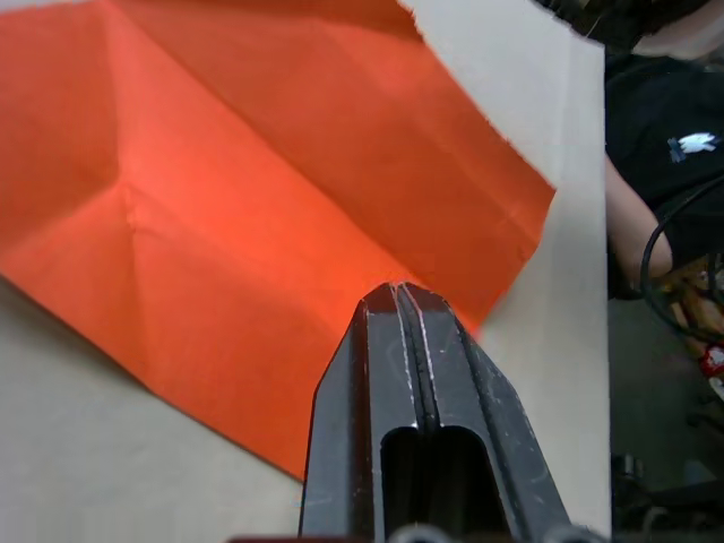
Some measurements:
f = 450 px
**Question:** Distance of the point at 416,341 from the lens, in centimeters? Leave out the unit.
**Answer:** 6.9

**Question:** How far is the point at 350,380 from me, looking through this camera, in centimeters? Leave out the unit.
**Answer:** 6.5

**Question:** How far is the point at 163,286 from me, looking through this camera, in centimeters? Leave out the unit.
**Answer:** 10.0

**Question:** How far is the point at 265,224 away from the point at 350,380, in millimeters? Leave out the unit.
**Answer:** 71

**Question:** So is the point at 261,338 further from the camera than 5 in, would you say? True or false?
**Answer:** false

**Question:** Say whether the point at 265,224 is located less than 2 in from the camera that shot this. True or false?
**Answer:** false

